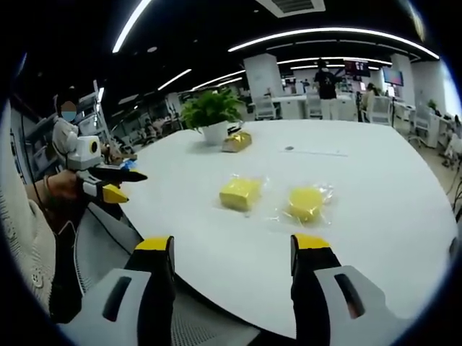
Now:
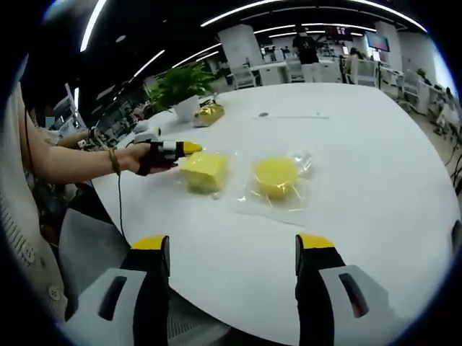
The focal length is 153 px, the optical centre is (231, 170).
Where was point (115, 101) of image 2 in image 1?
[136, 110]
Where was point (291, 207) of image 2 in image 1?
[317, 227]
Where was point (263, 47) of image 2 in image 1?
[284, 79]
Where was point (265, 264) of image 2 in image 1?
hidden
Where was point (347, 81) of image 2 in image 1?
[362, 118]
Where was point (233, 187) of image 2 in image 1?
[267, 209]
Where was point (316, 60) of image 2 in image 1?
[334, 96]
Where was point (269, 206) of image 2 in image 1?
[300, 226]
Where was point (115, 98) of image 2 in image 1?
[136, 107]
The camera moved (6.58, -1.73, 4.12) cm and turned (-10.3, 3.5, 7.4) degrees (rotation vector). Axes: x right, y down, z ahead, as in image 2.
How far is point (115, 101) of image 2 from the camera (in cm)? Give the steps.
Match in image 1: (136, 110)
Lens distortion: too large to triangulate
Depth by eye ≈ 393.0 cm
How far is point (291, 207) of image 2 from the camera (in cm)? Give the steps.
Match in image 1: (317, 227)
Lens distortion: too large to triangulate
Depth by eye ≈ 24.1 cm
